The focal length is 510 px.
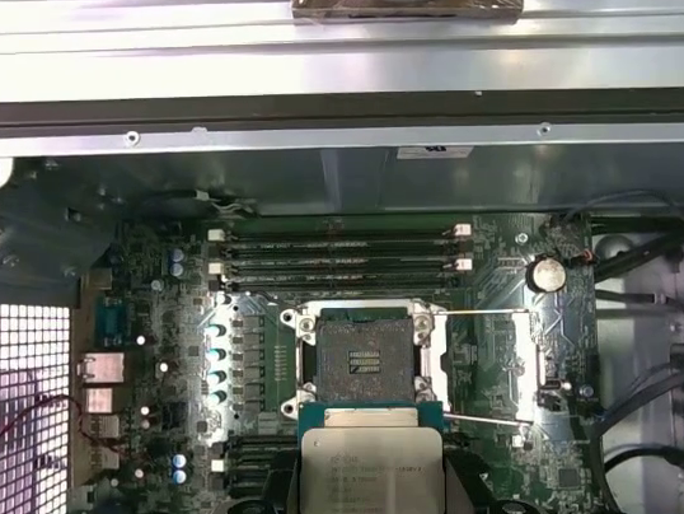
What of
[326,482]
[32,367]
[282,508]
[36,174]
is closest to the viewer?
[282,508]

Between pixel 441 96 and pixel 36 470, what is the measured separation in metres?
0.252

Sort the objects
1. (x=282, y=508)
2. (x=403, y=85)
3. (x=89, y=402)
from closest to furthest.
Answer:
1. (x=282, y=508)
2. (x=89, y=402)
3. (x=403, y=85)

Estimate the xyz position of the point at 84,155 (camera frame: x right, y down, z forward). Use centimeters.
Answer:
(-8.9, -3.5, 17.4)

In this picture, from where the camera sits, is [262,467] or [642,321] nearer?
[262,467]

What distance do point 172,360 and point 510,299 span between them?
21.2cm

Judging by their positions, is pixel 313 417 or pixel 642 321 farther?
pixel 642 321

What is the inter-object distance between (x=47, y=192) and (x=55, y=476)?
0.492 feet

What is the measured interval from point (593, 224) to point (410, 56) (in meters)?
0.167

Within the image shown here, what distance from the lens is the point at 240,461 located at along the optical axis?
296mm

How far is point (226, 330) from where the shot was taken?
311 mm

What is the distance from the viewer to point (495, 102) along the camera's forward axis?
0.169m

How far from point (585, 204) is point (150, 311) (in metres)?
0.270

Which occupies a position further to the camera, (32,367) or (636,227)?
(636,227)

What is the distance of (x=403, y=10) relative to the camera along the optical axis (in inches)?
13.88

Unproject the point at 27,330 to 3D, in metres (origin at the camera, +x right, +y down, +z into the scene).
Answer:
(-0.152, 0.035, 0.240)

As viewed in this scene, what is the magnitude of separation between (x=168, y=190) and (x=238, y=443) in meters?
0.153

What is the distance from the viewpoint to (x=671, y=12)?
346 millimetres

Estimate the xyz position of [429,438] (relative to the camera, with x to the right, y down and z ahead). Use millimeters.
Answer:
(27, 56, 152)

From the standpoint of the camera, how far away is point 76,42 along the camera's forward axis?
0.353m

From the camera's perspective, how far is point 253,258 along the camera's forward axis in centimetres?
31.4

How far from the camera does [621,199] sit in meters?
0.297

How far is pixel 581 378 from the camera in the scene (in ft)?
0.997
